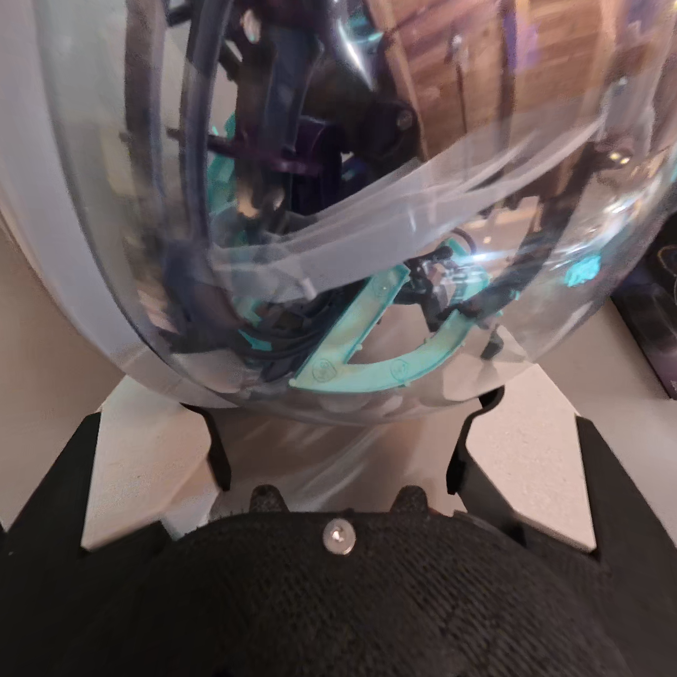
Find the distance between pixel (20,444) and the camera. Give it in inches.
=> roughly 4.4 inches
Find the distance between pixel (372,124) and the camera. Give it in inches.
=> roughly 1.7 inches
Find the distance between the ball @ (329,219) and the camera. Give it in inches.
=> roughly 1.8 inches
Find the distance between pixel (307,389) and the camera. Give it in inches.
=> roughly 2.9 inches
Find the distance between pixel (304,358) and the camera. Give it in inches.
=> roughly 2.6 inches
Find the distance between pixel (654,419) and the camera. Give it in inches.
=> roughly 10.1 inches
